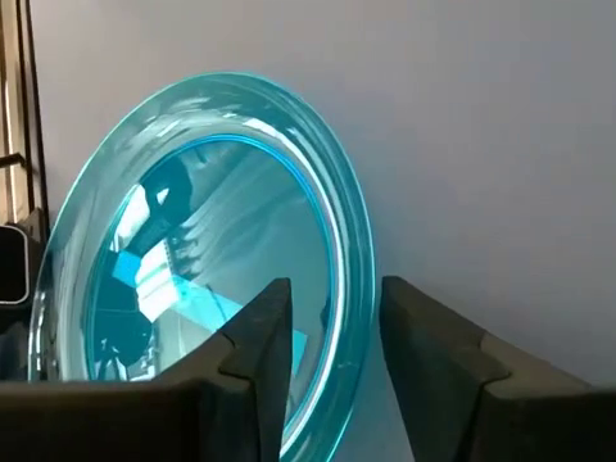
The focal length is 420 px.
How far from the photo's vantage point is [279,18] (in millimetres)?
158

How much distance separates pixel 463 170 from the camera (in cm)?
10.7

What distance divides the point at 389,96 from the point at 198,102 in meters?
0.077

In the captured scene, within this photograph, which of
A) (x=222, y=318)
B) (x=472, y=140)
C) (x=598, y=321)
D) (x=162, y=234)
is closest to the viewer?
(x=598, y=321)

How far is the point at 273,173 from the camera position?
0.142 metres

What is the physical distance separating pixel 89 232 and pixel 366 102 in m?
0.139

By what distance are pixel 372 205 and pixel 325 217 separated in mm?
15

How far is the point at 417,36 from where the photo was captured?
4.83 inches

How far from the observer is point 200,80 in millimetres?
159

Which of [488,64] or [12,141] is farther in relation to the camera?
[12,141]

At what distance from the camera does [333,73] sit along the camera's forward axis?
0.137 metres

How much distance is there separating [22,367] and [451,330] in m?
0.202

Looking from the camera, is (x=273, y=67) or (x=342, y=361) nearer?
(x=342, y=361)

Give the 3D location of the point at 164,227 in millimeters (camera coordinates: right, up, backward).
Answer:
(-58, 1, -168)

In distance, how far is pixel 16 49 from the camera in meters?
0.303

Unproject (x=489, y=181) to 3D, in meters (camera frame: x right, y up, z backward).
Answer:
(0.045, 0.012, -0.103)

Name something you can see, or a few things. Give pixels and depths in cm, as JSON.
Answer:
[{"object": "translucent blue plate", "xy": [202, 231], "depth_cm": 15.6}]

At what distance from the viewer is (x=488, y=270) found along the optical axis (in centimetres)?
9.8
